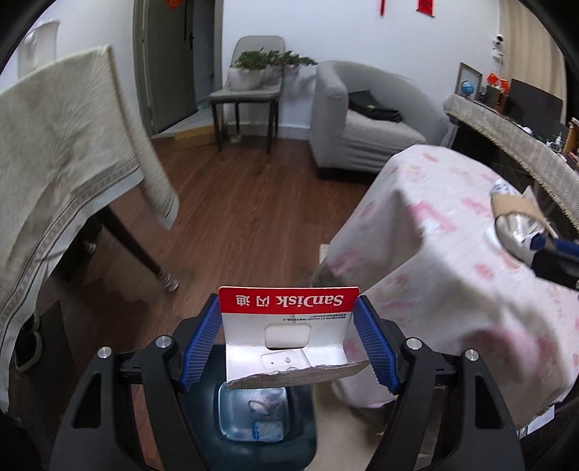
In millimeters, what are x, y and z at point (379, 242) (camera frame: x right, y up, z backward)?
(113, -2, -259)

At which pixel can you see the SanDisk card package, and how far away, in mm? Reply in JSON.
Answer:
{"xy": [290, 326], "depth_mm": 120}

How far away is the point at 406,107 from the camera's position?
102.4cm

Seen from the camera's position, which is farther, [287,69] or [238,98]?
[287,69]

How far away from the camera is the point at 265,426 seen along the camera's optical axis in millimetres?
404

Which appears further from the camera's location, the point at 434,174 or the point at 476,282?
the point at 434,174

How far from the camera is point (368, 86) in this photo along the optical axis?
3.741 ft

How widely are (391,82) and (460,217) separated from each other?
1.422 m

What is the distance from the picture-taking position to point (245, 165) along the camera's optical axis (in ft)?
4.169

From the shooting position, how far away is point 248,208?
0.990 metres

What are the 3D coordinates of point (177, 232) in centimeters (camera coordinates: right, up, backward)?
(-46.9, 3.6, -86.6)

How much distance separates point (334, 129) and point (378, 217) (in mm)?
838

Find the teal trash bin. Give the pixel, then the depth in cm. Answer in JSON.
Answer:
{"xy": [253, 420], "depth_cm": 42.1}

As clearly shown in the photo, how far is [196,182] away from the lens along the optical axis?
1135mm

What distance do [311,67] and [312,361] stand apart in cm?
167.8

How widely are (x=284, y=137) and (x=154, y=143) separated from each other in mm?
1173

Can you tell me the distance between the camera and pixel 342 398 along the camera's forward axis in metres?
0.253

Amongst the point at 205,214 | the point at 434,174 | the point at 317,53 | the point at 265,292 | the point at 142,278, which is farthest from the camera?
the point at 317,53

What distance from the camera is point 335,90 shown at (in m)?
0.773
